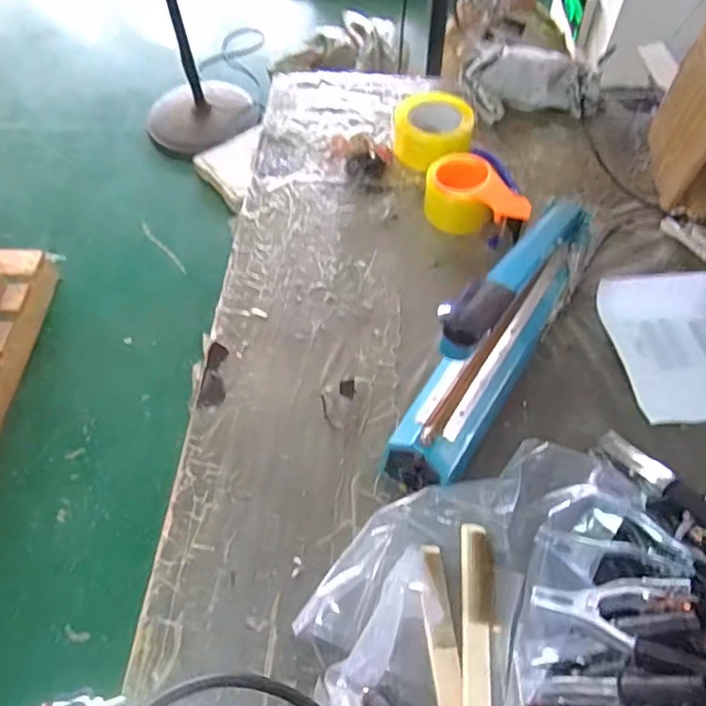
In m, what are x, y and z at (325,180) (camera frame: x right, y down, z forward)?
(-0.043, -0.265, 0.882)

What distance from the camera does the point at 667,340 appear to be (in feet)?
2.309

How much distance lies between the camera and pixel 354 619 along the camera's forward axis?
0.542 meters

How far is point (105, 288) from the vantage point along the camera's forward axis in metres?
1.677

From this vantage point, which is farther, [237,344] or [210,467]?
[237,344]

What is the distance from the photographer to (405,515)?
0.568m

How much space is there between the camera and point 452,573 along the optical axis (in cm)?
55.1

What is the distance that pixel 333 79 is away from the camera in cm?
102.3

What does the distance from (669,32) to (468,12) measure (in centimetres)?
59.6

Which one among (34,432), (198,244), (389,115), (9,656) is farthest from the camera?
(198,244)

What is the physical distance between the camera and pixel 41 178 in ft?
6.847

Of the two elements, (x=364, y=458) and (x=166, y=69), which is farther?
(x=166, y=69)

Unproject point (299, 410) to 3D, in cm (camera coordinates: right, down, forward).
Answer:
(-6.1, 6.7, 66.1)

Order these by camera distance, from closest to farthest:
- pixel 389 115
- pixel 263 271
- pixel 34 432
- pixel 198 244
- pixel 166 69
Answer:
pixel 263 271, pixel 389 115, pixel 34 432, pixel 198 244, pixel 166 69

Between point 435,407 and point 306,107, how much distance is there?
64.6 cm

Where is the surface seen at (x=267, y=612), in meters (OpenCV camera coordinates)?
(-0.082, 0.248, 0.548)

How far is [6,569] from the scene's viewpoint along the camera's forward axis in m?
1.279

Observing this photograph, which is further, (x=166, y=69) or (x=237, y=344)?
(x=166, y=69)

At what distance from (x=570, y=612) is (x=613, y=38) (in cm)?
146.2

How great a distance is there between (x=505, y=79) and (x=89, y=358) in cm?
125.7

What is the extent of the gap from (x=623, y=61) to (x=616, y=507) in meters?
1.262

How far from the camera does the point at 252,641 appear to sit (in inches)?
21.03

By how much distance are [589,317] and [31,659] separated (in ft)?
4.190
